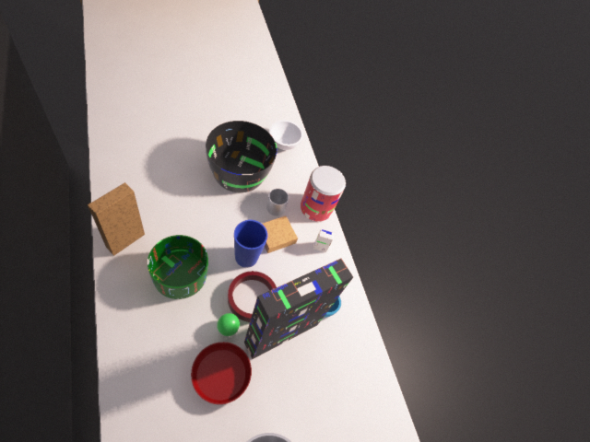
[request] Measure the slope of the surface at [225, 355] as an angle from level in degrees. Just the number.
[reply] 1
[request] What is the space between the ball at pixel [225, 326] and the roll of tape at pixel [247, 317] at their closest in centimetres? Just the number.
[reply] 0.6
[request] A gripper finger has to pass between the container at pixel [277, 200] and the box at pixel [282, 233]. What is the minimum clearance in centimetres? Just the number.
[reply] 1.5
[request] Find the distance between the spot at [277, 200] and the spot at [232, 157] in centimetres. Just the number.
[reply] 15.1
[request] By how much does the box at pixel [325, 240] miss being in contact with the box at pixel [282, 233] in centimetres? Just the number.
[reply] 3.7
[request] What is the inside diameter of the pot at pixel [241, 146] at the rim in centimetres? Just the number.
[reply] 14.6
